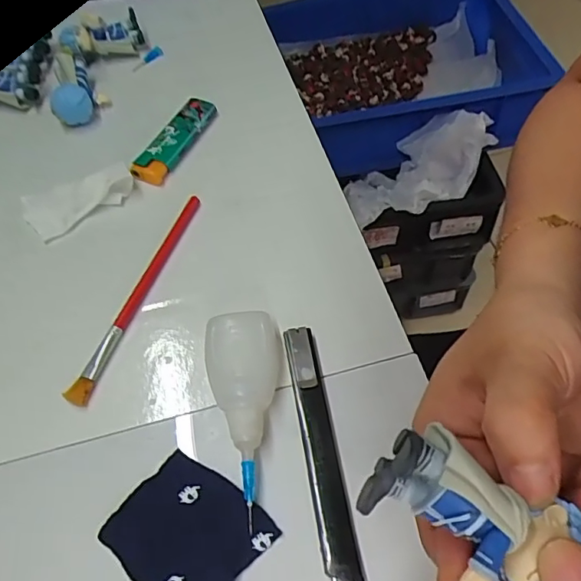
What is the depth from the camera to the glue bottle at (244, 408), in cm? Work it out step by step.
Opposite edges: (250, 312), (250, 535)
Actual size parallel to the image plane ≈ 10.8 cm
Size in the image = 535 - 312 = 223 px
Focal length ≈ 530 px
Distance = focal length · actual size / size in the image = 530 · 10.8 / 223 = 25.7 cm
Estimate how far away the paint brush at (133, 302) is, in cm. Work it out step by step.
Opposite edges: (199, 206), (71, 404)
Actual size parallel to the image plane ≈ 13.5 cm
Size in the image = √((199 - 71)² + (404 - 206)²) = 236 px
Distance = focal length · actual size / size in the image = 530 · 13.5 / 236 = 30.3 cm
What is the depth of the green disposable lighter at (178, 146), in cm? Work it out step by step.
Opposite edges: (205, 100), (141, 181)
Actual size parallel to the image plane ≈ 7.1 cm
Size in the image = √((205 - 141)² + (181 - 100)²) = 103 px
Distance = focal length · actual size / size in the image = 530 · 7.1 / 103 = 36.5 cm
